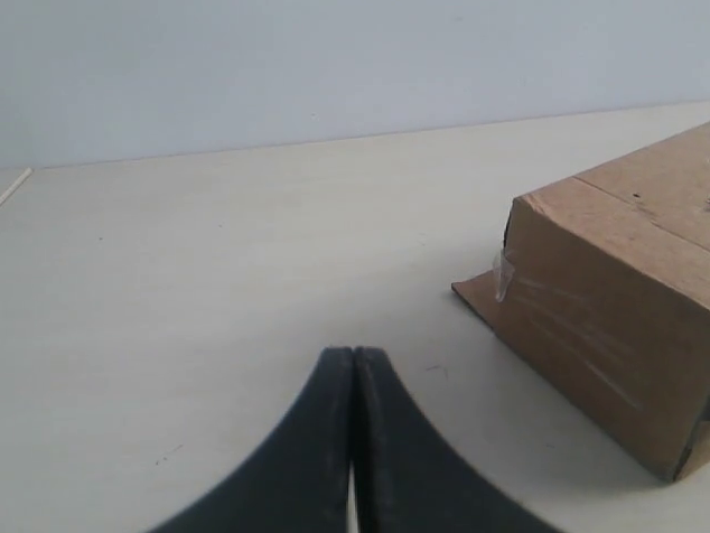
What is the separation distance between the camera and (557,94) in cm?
64.3

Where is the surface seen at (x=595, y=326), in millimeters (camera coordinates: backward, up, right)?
(-281, -30, 121)

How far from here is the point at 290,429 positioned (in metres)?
0.084

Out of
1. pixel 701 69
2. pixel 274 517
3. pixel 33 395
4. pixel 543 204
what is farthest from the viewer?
pixel 701 69

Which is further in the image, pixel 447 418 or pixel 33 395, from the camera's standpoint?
pixel 33 395

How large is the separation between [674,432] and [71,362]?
13.98 inches

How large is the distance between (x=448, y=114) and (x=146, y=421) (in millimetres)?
471

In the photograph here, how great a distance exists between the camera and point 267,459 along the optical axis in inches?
2.97

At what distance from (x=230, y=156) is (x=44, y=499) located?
0.407 meters

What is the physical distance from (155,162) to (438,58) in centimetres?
33.4

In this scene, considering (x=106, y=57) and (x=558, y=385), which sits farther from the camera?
(x=106, y=57)

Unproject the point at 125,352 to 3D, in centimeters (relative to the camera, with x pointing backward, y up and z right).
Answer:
(-37.6, -5.7, -15.4)

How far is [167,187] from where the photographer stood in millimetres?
566

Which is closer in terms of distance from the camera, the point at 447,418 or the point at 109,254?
the point at 447,418

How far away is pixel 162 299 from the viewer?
41.8cm

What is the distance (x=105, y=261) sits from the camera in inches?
18.31

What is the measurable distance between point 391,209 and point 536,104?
0.897 ft

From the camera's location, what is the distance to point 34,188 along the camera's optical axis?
586 millimetres

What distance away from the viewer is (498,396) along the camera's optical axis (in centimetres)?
32.4

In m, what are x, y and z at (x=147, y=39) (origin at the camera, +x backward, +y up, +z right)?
(-0.538, 0.224, -0.205)

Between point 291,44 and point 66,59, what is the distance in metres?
0.223

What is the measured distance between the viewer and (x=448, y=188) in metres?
0.523

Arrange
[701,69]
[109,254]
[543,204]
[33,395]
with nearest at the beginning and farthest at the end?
[543,204], [33,395], [109,254], [701,69]
